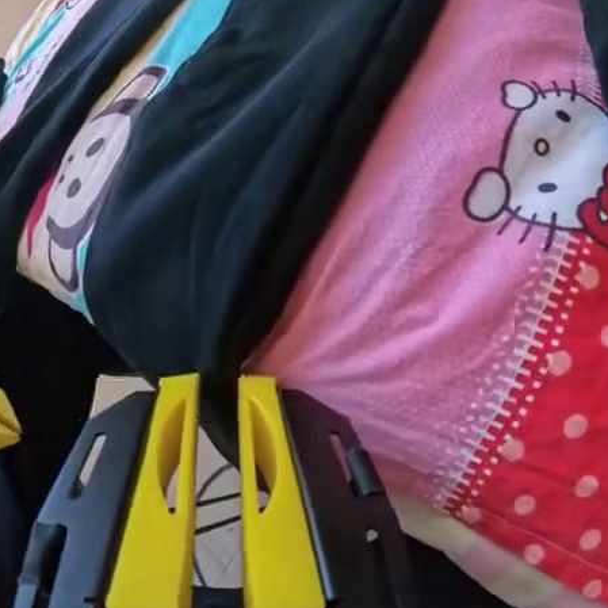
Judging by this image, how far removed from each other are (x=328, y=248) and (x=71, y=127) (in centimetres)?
37.8

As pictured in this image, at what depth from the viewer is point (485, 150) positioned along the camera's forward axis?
174 millimetres

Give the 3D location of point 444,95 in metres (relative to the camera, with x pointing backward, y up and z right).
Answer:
(-0.191, 0.114, 0.080)

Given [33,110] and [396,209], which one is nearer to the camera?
[396,209]

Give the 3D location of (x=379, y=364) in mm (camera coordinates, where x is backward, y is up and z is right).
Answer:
(-171, -26, 35)

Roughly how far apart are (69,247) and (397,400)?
319 millimetres

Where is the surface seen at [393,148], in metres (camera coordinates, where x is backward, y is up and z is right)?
(-0.192, 0.081, 0.048)

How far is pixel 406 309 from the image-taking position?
6.73 inches

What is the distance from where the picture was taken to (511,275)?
153 millimetres

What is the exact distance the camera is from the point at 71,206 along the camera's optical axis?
327 mm

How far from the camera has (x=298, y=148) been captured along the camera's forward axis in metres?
0.18

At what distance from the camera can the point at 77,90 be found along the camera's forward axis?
0.37 metres

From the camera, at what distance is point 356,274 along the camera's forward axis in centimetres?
18.5

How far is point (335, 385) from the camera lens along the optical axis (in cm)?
17.8

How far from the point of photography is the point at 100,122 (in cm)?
35.7

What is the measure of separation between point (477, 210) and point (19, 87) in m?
1.03

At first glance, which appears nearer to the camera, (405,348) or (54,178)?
(405,348)

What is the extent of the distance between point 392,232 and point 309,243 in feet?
0.14

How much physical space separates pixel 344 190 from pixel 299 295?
0.06 meters

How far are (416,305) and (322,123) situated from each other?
101mm

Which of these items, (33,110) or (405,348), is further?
(33,110)
